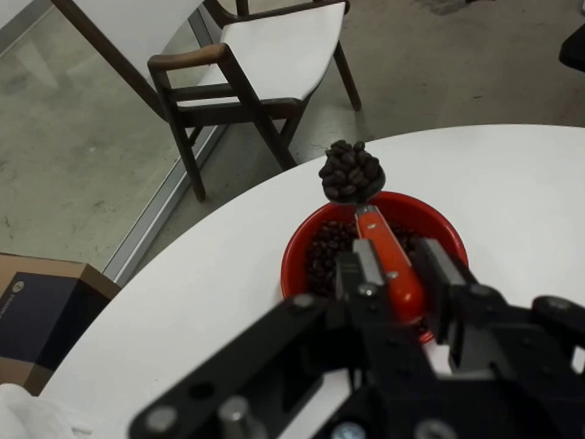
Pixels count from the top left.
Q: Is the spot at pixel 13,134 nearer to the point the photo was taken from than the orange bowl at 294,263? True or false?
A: false
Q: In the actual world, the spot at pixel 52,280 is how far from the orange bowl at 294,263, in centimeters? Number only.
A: 64.6
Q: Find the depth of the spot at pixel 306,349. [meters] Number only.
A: 0.110
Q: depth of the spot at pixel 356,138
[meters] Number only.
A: 1.536
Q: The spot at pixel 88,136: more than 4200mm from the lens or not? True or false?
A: false
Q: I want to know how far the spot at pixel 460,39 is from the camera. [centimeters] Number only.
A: 167.9
